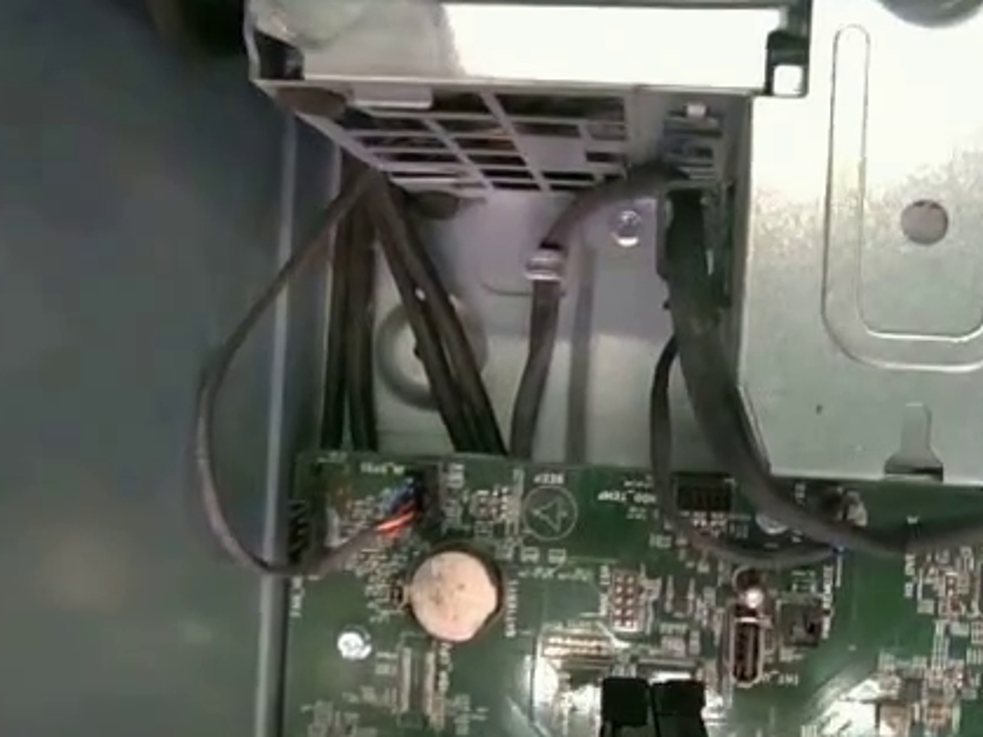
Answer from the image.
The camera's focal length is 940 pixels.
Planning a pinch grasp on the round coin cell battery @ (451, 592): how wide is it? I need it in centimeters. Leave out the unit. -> 2.1
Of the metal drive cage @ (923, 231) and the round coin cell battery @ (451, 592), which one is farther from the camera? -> round coin cell battery
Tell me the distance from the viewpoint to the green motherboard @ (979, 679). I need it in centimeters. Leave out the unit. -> 20.6
